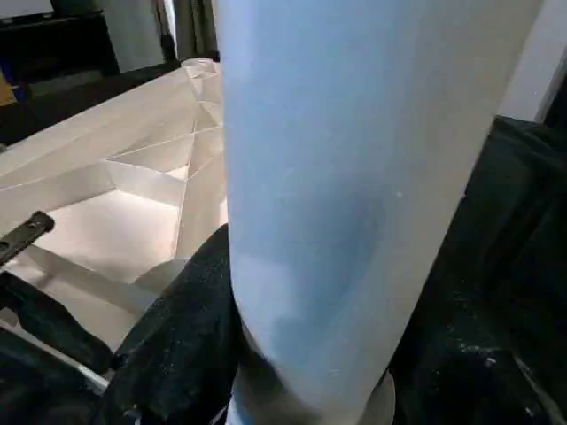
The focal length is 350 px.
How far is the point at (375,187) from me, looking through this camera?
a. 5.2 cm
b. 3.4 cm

a

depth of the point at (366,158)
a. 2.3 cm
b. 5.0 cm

b

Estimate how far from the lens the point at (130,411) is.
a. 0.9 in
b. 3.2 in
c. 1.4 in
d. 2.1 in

d

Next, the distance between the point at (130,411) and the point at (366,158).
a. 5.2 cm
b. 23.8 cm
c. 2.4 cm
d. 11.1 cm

a

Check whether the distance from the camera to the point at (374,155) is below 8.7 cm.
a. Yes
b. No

a

